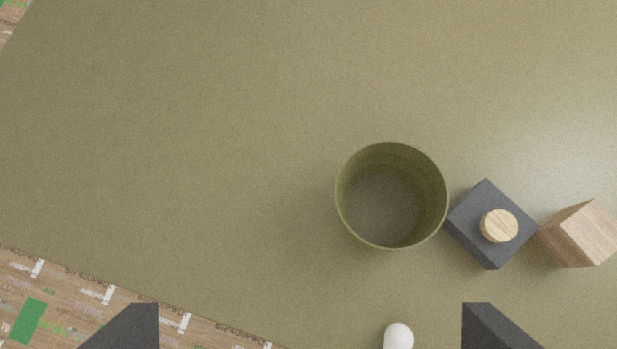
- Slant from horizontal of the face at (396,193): 0°
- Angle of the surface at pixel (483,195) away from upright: 90°
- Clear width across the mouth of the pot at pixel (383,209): 4 inches
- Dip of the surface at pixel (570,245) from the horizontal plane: 90°
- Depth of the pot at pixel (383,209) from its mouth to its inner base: 3 inches
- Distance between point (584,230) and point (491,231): 3 inches
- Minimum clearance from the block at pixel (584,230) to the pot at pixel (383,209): 4 inches
